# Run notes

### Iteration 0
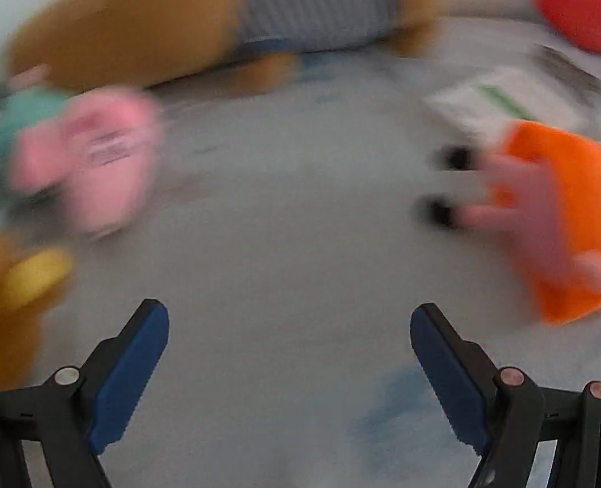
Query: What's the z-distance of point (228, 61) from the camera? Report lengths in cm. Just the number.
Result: 29.0
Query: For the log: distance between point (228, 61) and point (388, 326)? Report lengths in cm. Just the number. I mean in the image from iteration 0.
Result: 26.7
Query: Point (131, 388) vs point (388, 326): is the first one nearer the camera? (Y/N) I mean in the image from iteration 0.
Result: Y

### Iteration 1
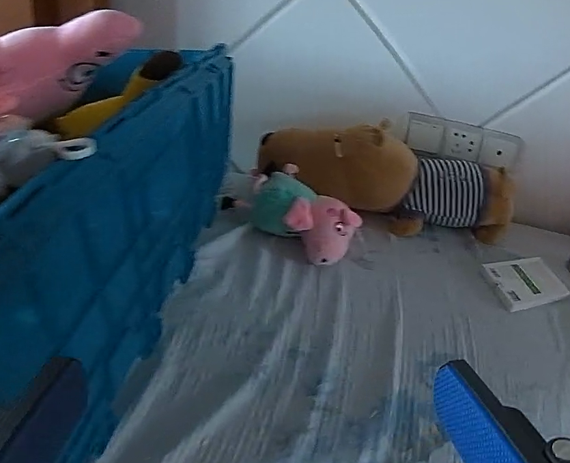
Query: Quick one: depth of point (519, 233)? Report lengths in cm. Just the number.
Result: 78.7
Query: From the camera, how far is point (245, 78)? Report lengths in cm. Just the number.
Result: 80.7
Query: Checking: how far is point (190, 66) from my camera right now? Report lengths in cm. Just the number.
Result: 45.1
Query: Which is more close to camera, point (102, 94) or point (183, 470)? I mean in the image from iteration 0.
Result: point (183, 470)
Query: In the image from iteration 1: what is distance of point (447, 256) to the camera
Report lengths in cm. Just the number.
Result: 70.2
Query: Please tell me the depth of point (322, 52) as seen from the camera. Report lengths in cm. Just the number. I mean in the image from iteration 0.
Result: 33.5
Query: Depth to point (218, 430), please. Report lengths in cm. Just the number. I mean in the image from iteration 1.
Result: 40.9
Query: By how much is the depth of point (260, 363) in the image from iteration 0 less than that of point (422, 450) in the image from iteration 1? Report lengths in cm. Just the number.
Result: 20.9
